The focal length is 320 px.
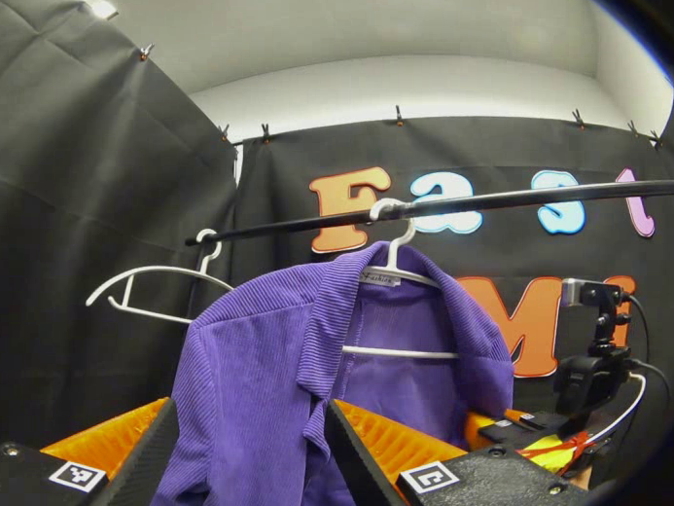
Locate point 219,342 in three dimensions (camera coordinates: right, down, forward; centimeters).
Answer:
(-10.0, 9.0, 24.8)

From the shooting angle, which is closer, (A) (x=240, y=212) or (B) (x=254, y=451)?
(B) (x=254, y=451)

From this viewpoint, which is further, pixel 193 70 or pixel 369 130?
pixel 193 70

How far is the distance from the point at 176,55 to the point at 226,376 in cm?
265.7

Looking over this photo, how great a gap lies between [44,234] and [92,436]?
0.564 m

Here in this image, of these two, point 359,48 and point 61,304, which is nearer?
point 61,304

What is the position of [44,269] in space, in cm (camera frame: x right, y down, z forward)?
(-53.1, 3.3, 38.3)

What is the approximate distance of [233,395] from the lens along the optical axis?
0.235 meters

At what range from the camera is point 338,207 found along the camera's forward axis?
1005mm

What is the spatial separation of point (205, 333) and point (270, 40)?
2466mm

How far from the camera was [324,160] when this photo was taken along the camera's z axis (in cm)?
110.6

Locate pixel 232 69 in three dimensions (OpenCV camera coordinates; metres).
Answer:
(-0.750, -1.762, 2.077)

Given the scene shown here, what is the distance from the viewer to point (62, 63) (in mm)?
367

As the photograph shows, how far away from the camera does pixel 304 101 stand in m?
2.047

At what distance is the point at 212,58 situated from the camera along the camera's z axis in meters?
1.890

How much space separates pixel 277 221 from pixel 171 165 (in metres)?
0.429

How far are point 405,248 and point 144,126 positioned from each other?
815 mm

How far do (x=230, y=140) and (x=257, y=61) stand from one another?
137.4 centimetres

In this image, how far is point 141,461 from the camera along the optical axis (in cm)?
7.0

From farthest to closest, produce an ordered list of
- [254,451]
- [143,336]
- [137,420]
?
[143,336] > [254,451] > [137,420]

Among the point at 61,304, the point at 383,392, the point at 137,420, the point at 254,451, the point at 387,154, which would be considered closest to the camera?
the point at 137,420

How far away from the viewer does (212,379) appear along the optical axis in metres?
0.220

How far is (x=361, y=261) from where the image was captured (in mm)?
310
